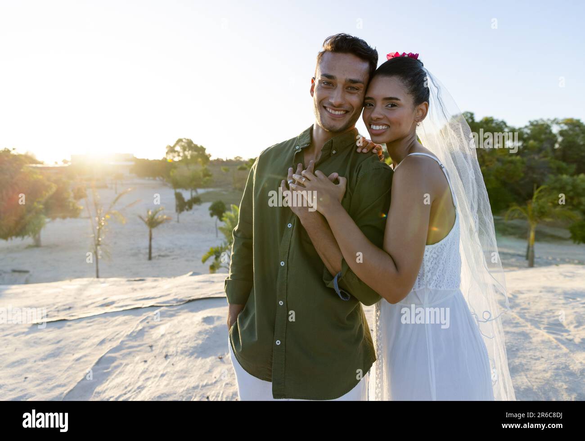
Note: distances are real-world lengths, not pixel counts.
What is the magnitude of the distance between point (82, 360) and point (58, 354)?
0.51m

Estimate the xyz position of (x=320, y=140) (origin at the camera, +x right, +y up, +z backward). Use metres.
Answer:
(0.15, 0.43, -2.20)

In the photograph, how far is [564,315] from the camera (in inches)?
235

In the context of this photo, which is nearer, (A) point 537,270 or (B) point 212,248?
(A) point 537,270

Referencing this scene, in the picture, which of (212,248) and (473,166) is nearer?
(473,166)

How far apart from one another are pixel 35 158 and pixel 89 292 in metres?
27.0

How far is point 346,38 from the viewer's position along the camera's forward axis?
6.68 ft

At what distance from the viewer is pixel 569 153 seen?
111 feet

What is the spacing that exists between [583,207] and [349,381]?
1163 inches

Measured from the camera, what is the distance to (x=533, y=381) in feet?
13.4

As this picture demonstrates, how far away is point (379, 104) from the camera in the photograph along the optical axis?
2062 millimetres

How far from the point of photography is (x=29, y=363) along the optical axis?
4633 millimetres

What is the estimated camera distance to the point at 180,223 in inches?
1257

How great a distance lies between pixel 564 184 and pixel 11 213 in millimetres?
32572

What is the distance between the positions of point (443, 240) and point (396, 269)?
479 mm

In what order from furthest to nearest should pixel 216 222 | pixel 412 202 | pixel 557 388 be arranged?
pixel 216 222
pixel 557 388
pixel 412 202

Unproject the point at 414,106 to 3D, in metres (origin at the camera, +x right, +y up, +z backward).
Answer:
(0.65, 0.60, -2.13)

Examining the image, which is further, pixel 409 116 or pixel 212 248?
pixel 212 248

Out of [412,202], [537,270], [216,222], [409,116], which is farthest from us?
[216,222]

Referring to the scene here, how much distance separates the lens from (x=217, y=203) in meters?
30.6

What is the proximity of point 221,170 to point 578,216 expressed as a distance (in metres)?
44.8

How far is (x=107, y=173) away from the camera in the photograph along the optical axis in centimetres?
5225

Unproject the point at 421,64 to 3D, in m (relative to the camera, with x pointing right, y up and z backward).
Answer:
(0.69, 0.84, -2.17)
